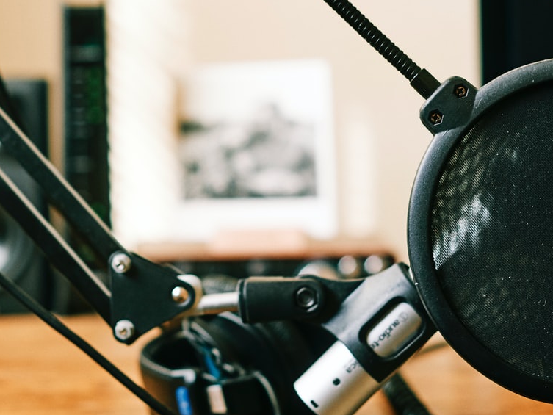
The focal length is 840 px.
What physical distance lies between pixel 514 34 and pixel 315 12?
0.48m

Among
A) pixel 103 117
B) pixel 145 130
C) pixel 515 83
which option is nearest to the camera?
pixel 515 83

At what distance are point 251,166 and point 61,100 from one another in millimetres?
311

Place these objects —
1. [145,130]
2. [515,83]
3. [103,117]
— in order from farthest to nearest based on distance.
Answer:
[145,130]
[103,117]
[515,83]

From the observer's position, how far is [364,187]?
1253mm

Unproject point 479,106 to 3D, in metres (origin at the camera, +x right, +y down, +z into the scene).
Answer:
(0.10, -0.05, 0.42)

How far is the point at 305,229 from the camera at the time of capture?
1197 millimetres

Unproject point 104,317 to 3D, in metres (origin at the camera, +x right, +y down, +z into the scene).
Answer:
(-0.10, 0.06, 0.49)

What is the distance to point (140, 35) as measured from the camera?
47.2 inches

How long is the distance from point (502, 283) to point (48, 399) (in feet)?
1.35

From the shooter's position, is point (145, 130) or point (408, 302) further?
point (145, 130)

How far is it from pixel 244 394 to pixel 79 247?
531 mm

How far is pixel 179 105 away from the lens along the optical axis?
3.94 ft

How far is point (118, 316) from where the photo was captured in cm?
49

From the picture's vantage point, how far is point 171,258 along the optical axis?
0.88 meters

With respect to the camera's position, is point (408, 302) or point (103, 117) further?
point (103, 117)

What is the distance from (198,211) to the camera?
1.20m

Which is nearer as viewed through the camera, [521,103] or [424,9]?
[521,103]

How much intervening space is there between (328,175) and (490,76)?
46 centimetres

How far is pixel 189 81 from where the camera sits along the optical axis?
1.20 m

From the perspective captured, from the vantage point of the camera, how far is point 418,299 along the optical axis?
0.45 metres

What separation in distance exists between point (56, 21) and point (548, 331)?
935 millimetres

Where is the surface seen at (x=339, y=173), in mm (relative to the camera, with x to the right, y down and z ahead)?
(92, -52, 1246)
